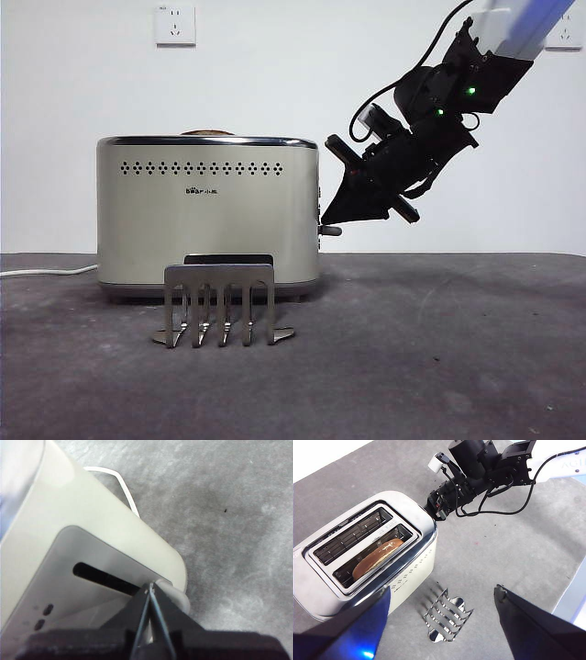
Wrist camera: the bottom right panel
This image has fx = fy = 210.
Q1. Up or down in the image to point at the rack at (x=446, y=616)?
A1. Down

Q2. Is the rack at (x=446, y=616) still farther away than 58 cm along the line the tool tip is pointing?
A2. No

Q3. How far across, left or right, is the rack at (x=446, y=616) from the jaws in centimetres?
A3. 0.7 cm right

